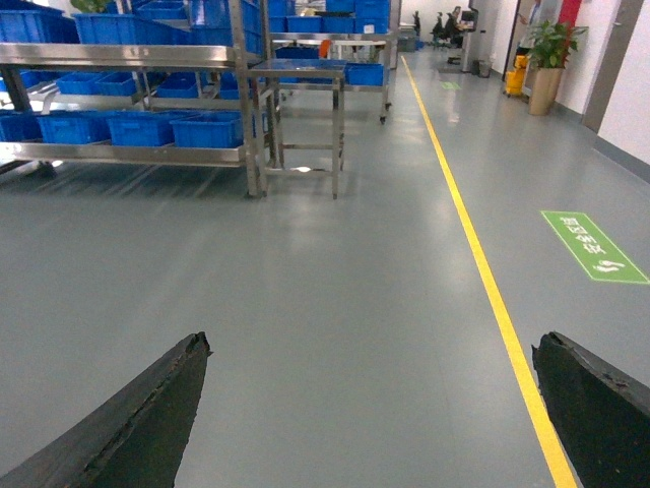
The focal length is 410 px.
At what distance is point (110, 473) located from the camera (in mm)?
64

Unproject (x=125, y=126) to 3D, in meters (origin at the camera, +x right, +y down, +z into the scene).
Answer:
(-1.232, -0.758, 2.427)

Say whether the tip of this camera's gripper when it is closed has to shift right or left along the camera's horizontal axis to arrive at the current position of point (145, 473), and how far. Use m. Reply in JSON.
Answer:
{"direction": "left", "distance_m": 0.043}

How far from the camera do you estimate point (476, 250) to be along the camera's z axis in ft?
6.966

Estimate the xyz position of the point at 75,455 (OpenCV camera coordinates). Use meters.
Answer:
(-0.039, 0.031, 0.063)

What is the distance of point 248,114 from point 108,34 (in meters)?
0.823

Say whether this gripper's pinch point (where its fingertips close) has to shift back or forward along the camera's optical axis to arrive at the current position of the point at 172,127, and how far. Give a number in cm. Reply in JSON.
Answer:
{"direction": "forward", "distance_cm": 228.4}

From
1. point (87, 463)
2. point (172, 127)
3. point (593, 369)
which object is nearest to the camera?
point (87, 463)

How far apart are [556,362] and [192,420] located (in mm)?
84

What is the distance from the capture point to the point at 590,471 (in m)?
0.083

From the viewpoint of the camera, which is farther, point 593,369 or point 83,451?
point 593,369

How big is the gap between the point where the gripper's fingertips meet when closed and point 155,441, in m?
0.050

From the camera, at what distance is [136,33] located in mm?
2180

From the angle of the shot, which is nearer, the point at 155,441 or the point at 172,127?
the point at 155,441

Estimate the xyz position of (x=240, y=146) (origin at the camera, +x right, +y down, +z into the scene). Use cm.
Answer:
(-55.2, -64.0, 245.5)

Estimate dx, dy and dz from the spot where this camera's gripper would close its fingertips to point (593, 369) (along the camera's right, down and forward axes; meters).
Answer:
(0.045, 0.001, -0.017)

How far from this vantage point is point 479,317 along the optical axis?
1659 mm

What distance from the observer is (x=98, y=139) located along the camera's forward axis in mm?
2558

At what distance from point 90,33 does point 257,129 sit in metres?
0.993

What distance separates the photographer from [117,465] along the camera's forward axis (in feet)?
0.214

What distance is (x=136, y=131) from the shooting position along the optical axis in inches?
95.66

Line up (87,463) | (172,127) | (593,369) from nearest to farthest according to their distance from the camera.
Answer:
(87,463)
(593,369)
(172,127)

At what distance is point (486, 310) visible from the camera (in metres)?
1.698

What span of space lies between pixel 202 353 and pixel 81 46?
2676mm

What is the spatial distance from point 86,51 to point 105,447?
2.699 metres

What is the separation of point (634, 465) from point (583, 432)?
0.44 inches
